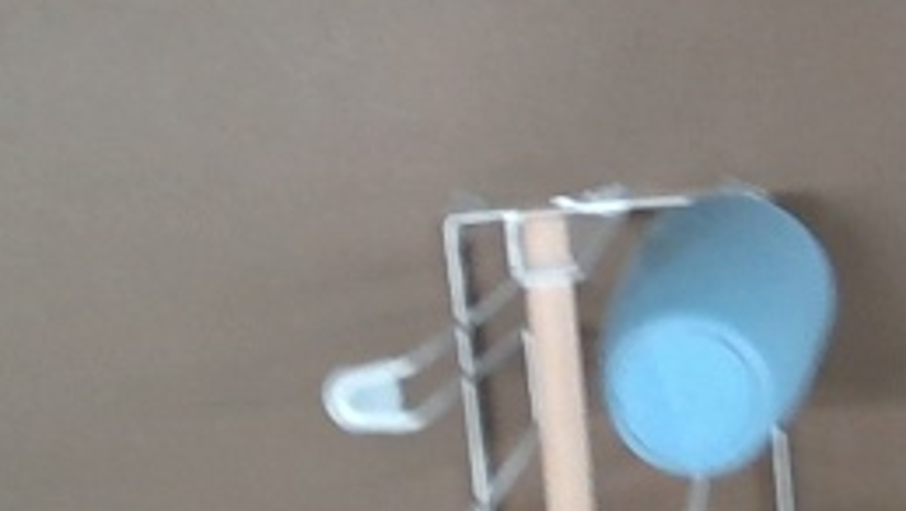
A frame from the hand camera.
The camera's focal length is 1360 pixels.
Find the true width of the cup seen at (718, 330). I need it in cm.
6.9 centimeters.
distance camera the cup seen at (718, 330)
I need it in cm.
40.0 centimeters.
